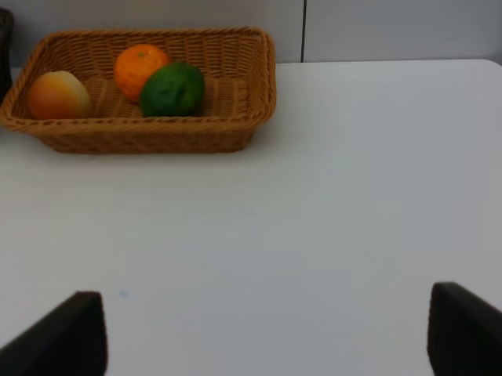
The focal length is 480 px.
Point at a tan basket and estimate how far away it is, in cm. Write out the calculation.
Position in the image: (157, 137)
Edges: (7, 93), (276, 89)
Span in pixels = sqrt((276 - 7)^2 + (93 - 89)^2) = 269 px
True span: about 29.9 cm
Distance from the camera = focal length * true span / span in pixels = 480 * 29.9 / 269 = 53.4 cm
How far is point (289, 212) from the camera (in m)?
0.489
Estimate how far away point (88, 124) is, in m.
0.497
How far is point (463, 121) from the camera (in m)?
0.579
